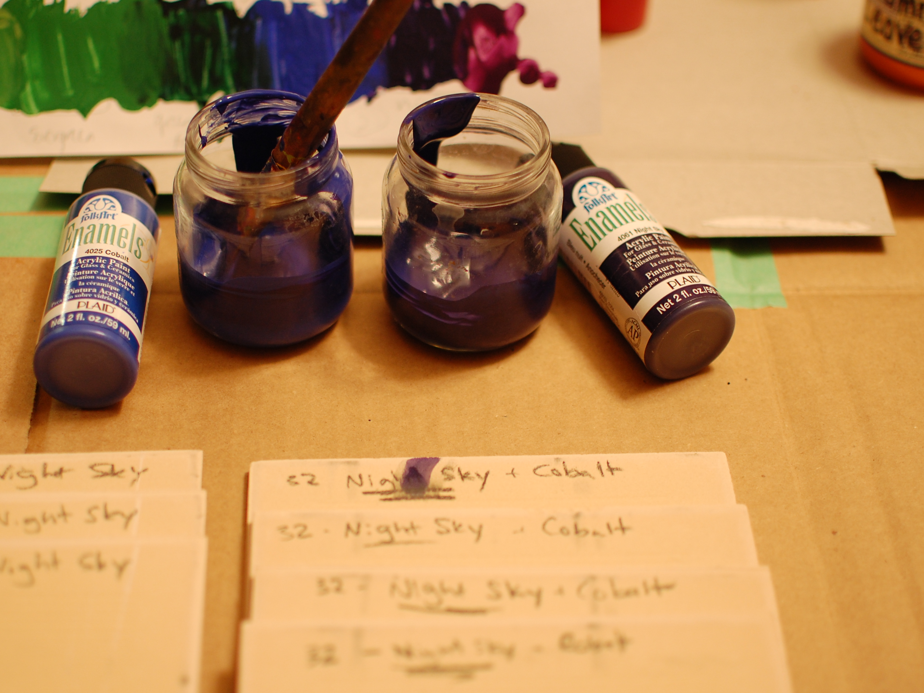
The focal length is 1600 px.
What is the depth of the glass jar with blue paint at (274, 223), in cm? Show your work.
Opposite edges: (263, 90), (263, 346)
Actual size ≈ 8.9 cm
Apparent size = 346 − 90 = 256 px
Depth = focal length × actual size ÷ apparent size = 1600 × 8.9 ÷ 256 = 55.6 cm
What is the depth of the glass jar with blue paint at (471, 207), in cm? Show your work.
Opposite edges: (471, 92), (471, 351)
Actual size ≈ 9.0 cm
Apparent size = 351 − 92 = 259 px
Depth = focal length × actual size ÷ apparent size = 1600 × 9.0 ÷ 259 = 55.6 cm
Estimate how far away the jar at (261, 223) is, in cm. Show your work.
Opposite edges: (261, 89), (261, 346)
Actual size ≈ 8.9 cm
Apparent size = 346 − 89 = 257 px
Depth = focal length × actual size ÷ apparent size = 1600 × 8.9 ÷ 257 = 55.4 cm
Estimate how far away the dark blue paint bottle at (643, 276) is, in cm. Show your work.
Opposite edges: (553, 144), (716, 357)
Actual size ≈ 9.6 cm
Apparent size = √((716 − 553)² + (357 − 144)²) = 268 px
Depth = focal length × actual size ÷ apparent size = 1600 × 9.6 ÷ 268 = 57.3 cm
